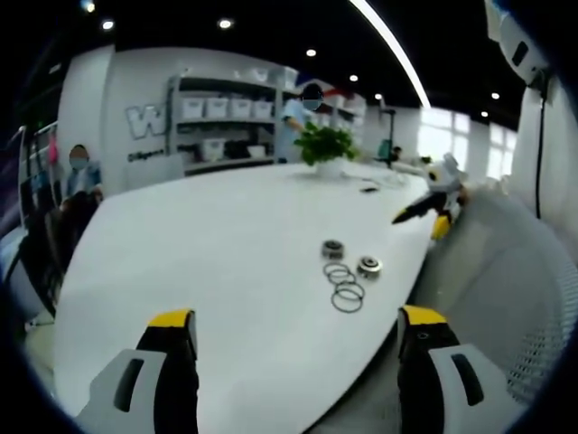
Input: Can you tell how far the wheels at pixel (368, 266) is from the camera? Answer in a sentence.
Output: The distance between the camera and the wheels at pixel (368, 266) comes out to 282 mm.
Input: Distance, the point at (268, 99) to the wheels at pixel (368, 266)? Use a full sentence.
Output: The segment joining the point at (268, 99) and the wheels at pixel (368, 266) has a length of 3091 mm.
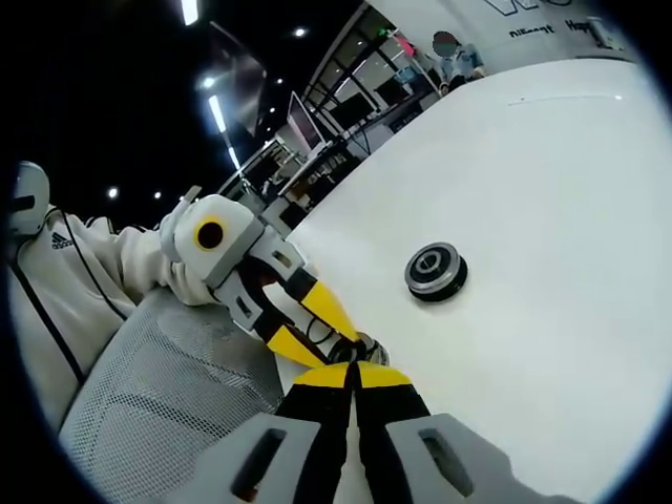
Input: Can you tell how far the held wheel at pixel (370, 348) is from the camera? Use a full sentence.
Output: The distance between the camera and the held wheel at pixel (370, 348) comes out to 129 mm.
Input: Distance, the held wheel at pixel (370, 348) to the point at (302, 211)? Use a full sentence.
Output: The segment joining the held wheel at pixel (370, 348) and the point at (302, 211) has a length of 3951 mm.
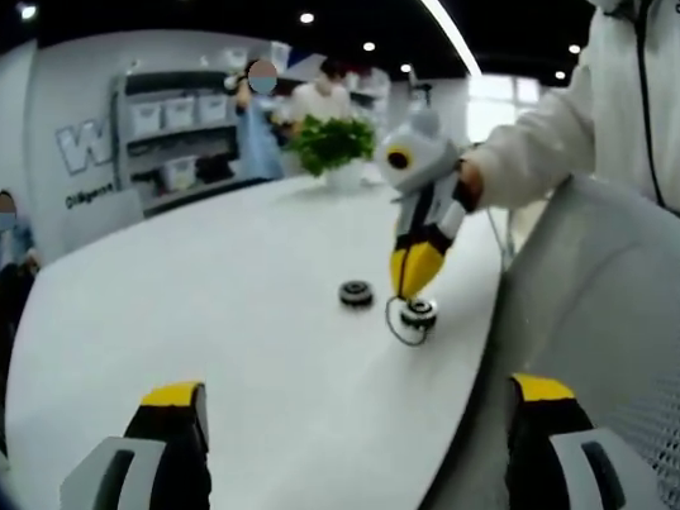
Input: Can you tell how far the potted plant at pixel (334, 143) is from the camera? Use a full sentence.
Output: The distance between the camera and the potted plant at pixel (334, 143) comes out to 891 mm.
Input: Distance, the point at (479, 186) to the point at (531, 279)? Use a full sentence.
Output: The segment joining the point at (479, 186) and the point at (531, 279) has a length of 146 mm.
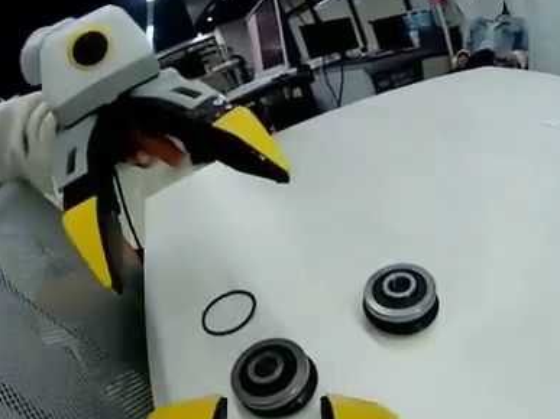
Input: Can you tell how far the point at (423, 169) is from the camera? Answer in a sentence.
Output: The distance between the camera and the point at (423, 169) comes out to 301 mm.
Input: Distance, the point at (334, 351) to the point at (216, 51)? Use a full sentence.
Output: The segment joining the point at (334, 351) and the point at (216, 51) has a length of 5880 mm.
